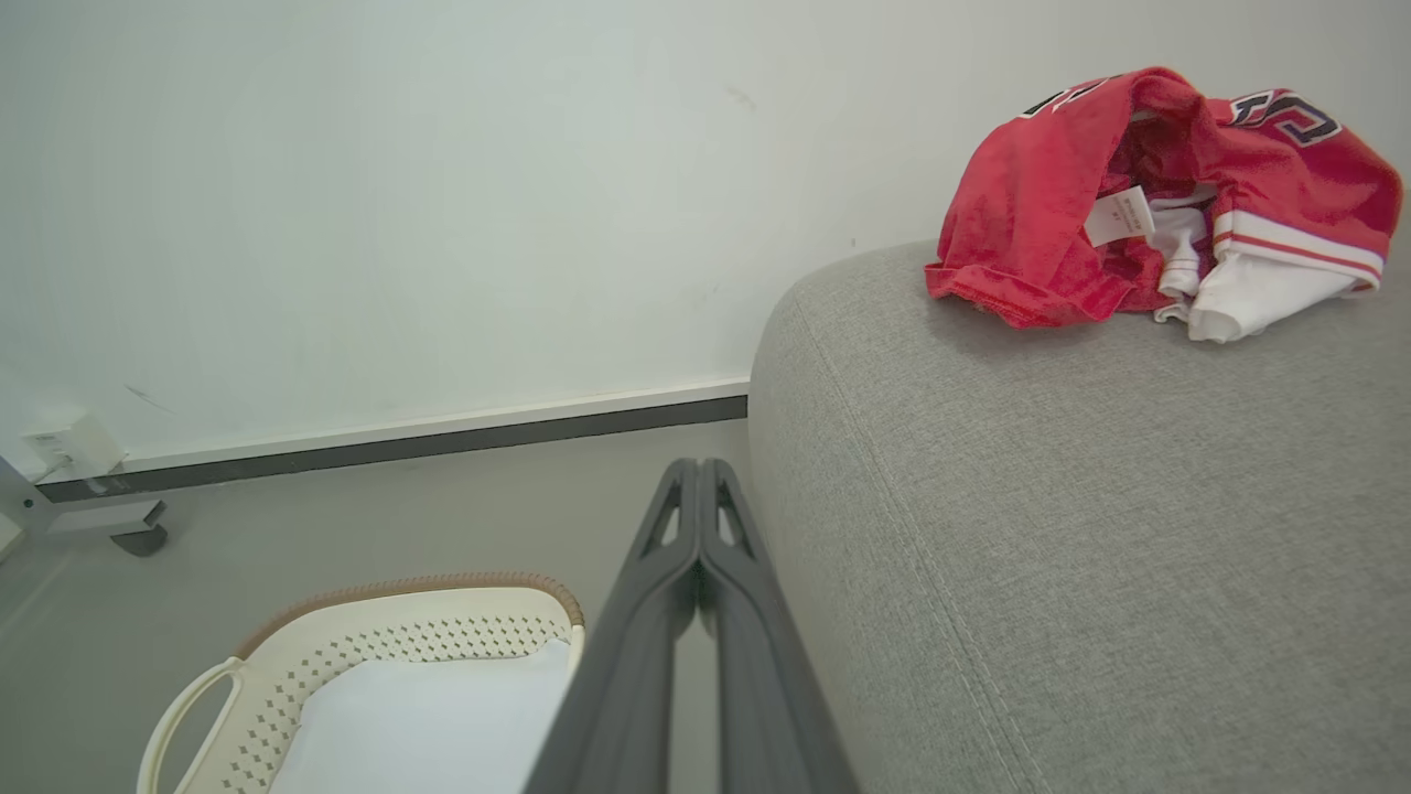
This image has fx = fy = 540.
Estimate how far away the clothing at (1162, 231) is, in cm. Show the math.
True span ≈ 11.7 cm
Edges: (1157, 318), (1173, 73)
Span in pixels = √((1173 − 1157)² + (318 − 73)²) = 246 px
Distance from the camera = focal length × true span / span in pixels = 540 × 11.7 / 246 = 25.7 cm
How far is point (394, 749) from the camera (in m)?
0.45
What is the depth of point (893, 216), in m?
0.67
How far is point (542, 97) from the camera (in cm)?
56.7
